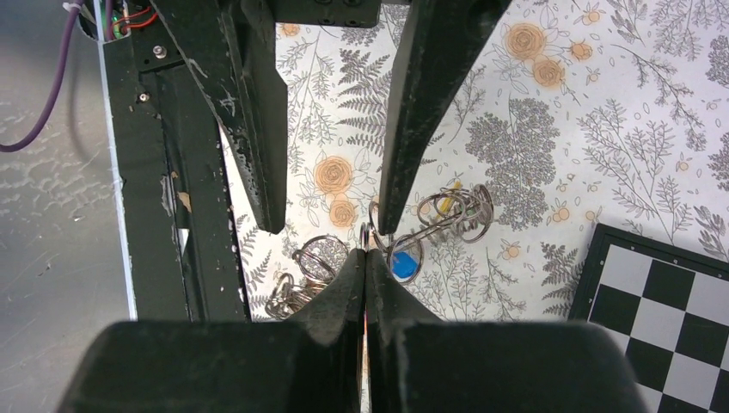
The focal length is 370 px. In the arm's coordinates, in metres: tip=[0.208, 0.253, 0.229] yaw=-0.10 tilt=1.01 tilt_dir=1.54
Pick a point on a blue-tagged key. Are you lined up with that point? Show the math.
Blue-tagged key: at (403, 262)
Going straight down, the gripper lands at: (396, 258)
Gap right in the picture ≈ 0.007 m
Gap up in the picture ≈ -0.004 m
Picture right, in the arm's axes = (cos(yaw), sin(yaw)) = (cos(-0.10), sin(-0.10)) = (0.995, -0.100)
Picture up, in the arm's axes = (-sin(yaw), cos(yaw)) = (0.100, 0.995)
Move = gap right × picture right + gap up × picture up = 0.007 × (0.995, -0.100) + (-0.004) × (0.100, 0.995) = (0.007, -0.005) m
Target = tip + move = (0.208, 0.253) + (0.007, -0.005) = (0.215, 0.248) m
Distance to move = √(0.007² + (-0.005)²) = 0.009 m
Lined up (within 0.02 m)? 0.009 < 0.02, so yes
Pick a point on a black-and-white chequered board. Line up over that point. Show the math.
Black-and-white chequered board: at (652, 294)
Going straight down, the gripper lands at: (396, 258)
Gap right in the picture ≈ 0.222 m
Gap up in the picture ≈ -0.033 m
Picture right, in the arm's axes = (cos(yaw), sin(yaw)) = (cos(-0.10), sin(-0.10)) = (0.995, -0.100)
Picture up, in the arm's axes = (-sin(yaw), cos(yaw)) = (0.100, 0.995)
Move = gap right × picture right + gap up × picture up = 0.222 × (0.995, -0.100) + (-0.033) × (0.100, 0.995) = (0.218, -0.055) m
Target = tip + move = (0.208, 0.253) + (0.218, -0.055) = (0.426, 0.198) m
Distance to move = √(0.218² + (-0.055)²) = 0.225 m
Lined up already (within 0.02 m)? 0.225 ≥ 0.02, so no
